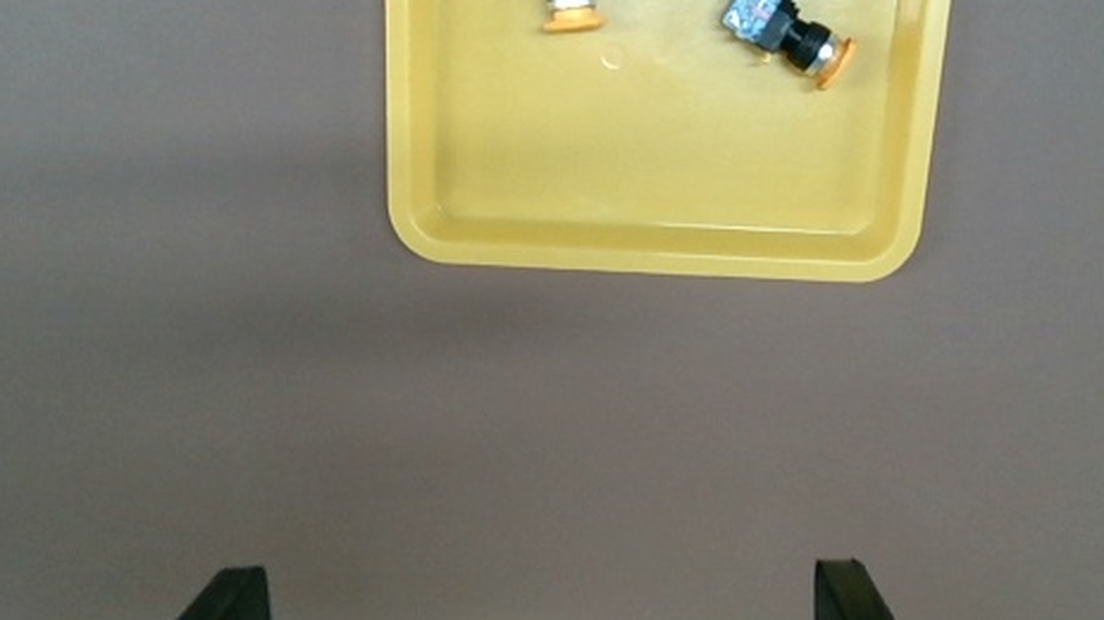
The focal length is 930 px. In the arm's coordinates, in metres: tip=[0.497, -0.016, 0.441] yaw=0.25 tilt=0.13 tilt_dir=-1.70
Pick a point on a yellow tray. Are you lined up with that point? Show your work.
Yellow tray: pixel (642, 144)
Spot straight below the gripper: (614, 173)
Error right in the picture ≈ 0.018 m
Error up in the picture ≈ 0.018 m
Picture right, in the arm's axes = (cos(yaw), sin(yaw)) = (cos(0.25), sin(0.25)) = (0.969, 0.247)
Picture up, in the arm's axes = (-sin(yaw), cos(yaw)) = (-0.247, 0.969)
Move = error right × picture right + error up × picture up = 0.018 × (0.969, 0.247) + 0.018 × (-0.247, 0.969) = (0.013, 0.022) m
Goal = tip + move = (0.497, -0.016) + (0.013, 0.022) = (0.510, 0.006) m
Length of the move = √(0.013² + 0.022²) = 0.026 m
Lined up (within 0.02 m)? 0.026 ≥ 0.02, so no
